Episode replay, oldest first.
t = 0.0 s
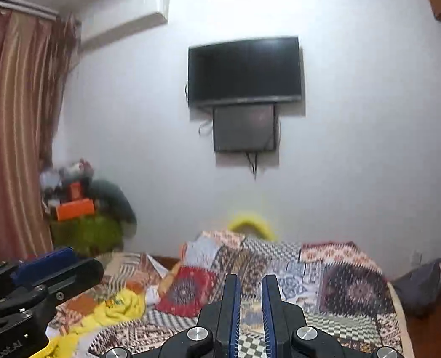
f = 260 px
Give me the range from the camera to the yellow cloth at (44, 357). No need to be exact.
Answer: about 0.4m
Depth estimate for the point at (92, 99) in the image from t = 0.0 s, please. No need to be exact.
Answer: about 2.0m
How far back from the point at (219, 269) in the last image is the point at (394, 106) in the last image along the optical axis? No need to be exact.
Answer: about 0.5m
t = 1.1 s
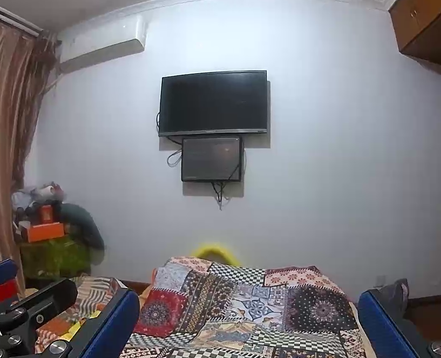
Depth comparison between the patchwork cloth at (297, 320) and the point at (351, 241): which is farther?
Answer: the point at (351, 241)
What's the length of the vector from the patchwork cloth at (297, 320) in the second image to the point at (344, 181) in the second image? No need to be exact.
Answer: about 1.1m
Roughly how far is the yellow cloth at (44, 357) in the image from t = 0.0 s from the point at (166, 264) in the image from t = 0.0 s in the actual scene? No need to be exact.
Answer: about 0.8m
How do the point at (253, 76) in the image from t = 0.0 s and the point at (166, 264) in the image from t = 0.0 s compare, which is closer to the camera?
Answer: the point at (166, 264) in the image from t = 0.0 s
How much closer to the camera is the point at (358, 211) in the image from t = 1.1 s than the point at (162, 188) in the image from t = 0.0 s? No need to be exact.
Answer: 0.3m
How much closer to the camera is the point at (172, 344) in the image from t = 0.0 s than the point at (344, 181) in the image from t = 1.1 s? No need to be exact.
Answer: 1.5m
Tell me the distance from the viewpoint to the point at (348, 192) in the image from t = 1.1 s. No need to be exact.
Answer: about 1.6m
